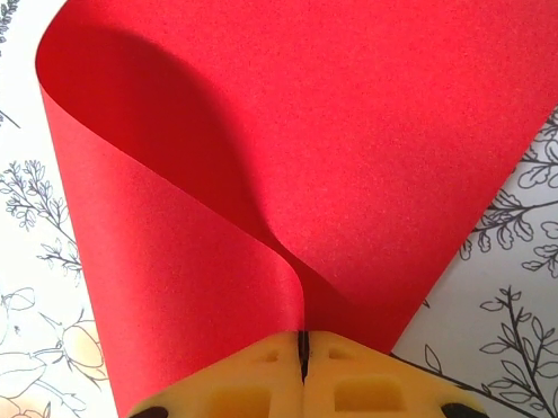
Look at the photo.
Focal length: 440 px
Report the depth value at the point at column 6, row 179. Maybe 11.9cm.
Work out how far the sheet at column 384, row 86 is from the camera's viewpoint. The sheet at column 384, row 86 sits about 8.3cm away.
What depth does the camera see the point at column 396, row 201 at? Roughly 8.5cm.
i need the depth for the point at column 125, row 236 That's 9.7cm.
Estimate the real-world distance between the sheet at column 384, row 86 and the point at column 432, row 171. Looks like 1.9cm.
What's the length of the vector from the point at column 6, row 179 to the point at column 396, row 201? Looks like 10.1cm.
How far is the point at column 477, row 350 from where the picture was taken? Its depth is about 8.5cm.
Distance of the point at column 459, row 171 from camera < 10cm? Yes
